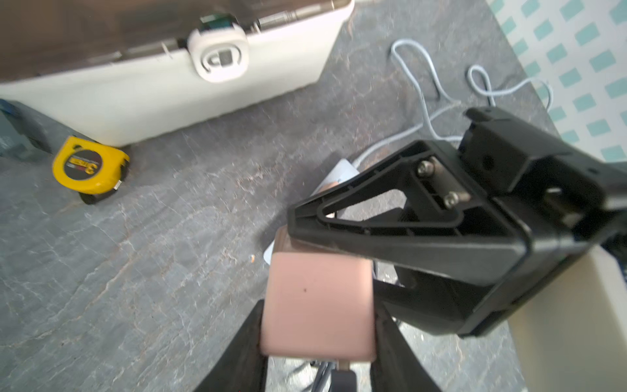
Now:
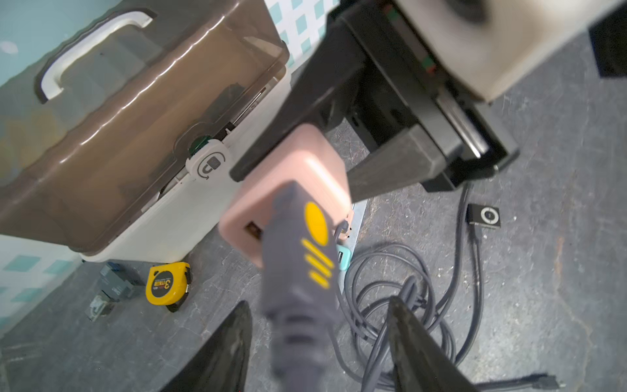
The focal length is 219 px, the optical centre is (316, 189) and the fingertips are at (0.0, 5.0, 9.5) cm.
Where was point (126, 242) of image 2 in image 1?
[50, 90]
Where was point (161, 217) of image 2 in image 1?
[118, 85]
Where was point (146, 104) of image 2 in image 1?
out of view
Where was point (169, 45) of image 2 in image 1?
out of view
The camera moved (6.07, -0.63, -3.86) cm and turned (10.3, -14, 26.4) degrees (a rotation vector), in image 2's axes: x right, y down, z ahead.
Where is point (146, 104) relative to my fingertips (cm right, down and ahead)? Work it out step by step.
In image 1: out of view, so can't triangulate
Depth by eye ≈ 20.3 cm
Right of the camera ≈ -15.9 cm
Down from the camera ≈ -7.4 cm
Offset = (right, down, depth) - fingertips = (-15.9, -7.4, 20.3) - (0.0, 5.0, 9.5) = (-15.9, -12.4, 10.8) cm
Would the fingertips close on that exact spot? no
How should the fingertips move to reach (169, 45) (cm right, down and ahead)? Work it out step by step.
In image 1: out of view, so can't triangulate
Depth by eye ≈ 20.6 cm
Right of the camera ≈ -13.9 cm
Down from the camera ≈ -12.7 cm
Offset = (right, down, depth) - fingertips = (-13.9, -12.7, 20.6) - (0.0, 5.0, 9.5) = (-13.9, -17.7, 11.1) cm
Would the fingertips close on that exact spot? no
